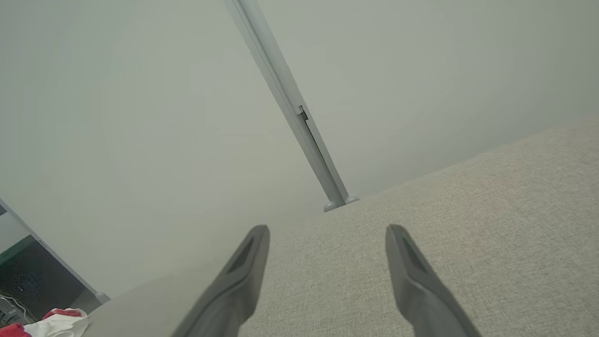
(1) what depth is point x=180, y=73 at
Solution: 725 mm.
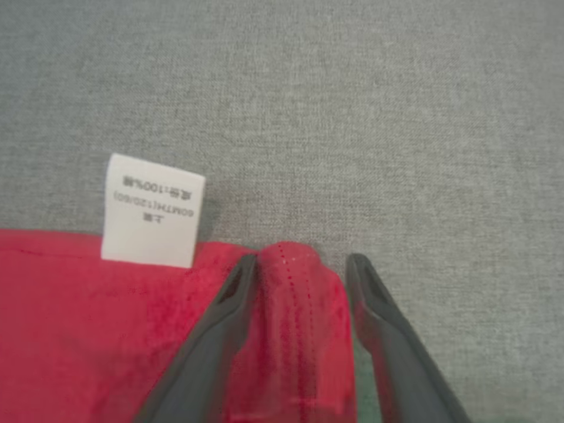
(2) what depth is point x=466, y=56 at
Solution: 128 mm.
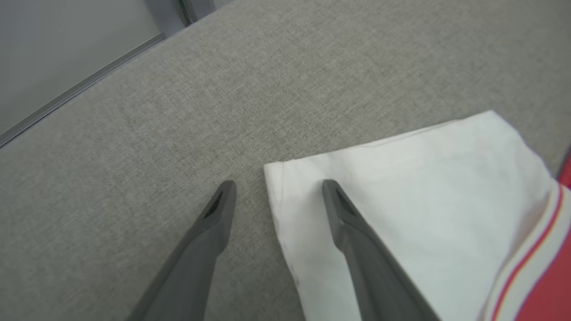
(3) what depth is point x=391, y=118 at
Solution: 122 mm.
